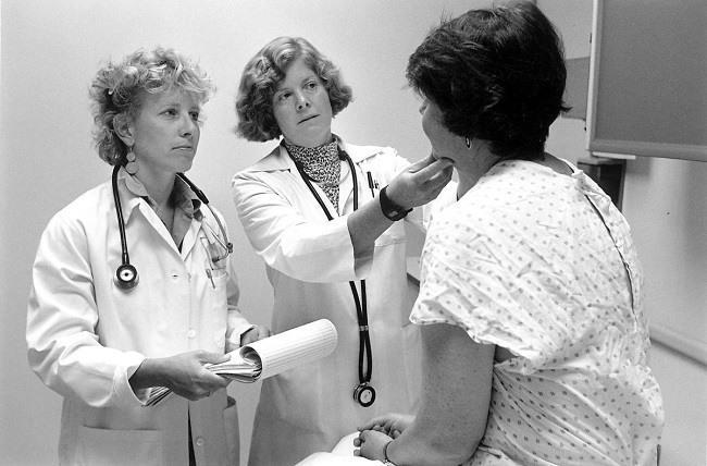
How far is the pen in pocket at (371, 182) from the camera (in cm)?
190.9
